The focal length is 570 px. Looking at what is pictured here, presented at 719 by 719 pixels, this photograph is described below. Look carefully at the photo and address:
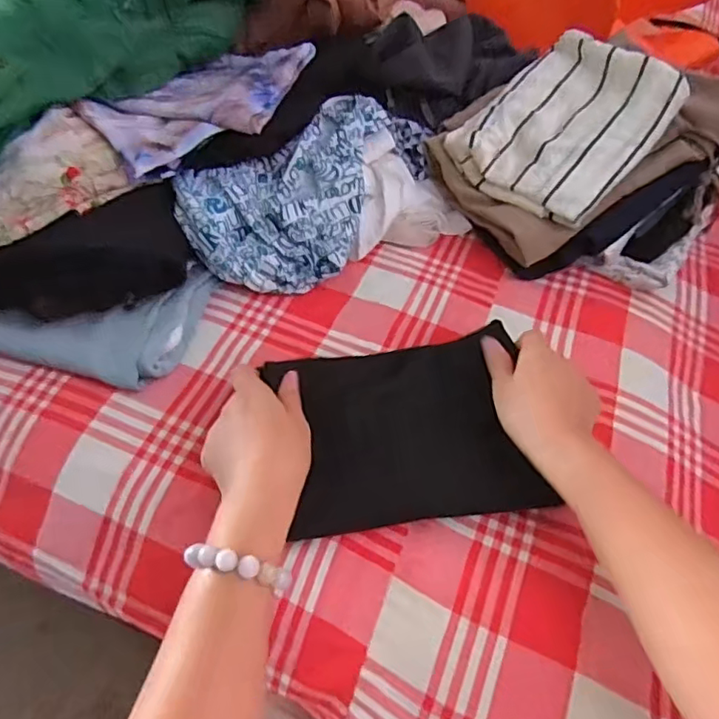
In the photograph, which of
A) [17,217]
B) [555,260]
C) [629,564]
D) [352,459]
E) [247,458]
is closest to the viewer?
[629,564]

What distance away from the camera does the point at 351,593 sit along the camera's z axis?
0.418 meters

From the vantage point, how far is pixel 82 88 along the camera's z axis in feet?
1.898

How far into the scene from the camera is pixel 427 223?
25.76 inches

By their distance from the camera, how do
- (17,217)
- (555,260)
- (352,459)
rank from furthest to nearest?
(555,260), (17,217), (352,459)

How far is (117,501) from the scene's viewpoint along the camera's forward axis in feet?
1.518

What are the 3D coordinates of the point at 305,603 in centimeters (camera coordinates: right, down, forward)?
(-3.9, 17.9, 41.9)

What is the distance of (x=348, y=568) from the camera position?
0.425m

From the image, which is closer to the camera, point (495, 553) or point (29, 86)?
point (495, 553)

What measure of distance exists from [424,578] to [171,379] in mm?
280

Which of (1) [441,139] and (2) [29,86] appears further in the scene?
(1) [441,139]

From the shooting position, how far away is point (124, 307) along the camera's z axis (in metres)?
0.547

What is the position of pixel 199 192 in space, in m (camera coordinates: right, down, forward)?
(-0.164, -0.171, 0.584)

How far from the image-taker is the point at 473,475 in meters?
0.464

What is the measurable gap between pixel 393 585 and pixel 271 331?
266mm

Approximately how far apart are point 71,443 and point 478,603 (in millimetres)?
357

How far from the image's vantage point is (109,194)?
1.855 ft

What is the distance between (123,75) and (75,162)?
125 mm

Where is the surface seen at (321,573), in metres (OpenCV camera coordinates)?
(-0.028, 0.160, 0.425)

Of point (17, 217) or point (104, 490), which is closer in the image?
point (104, 490)

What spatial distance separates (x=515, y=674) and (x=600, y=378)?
0.278 metres

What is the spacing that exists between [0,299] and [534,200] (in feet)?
1.773

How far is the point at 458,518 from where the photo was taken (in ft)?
1.448
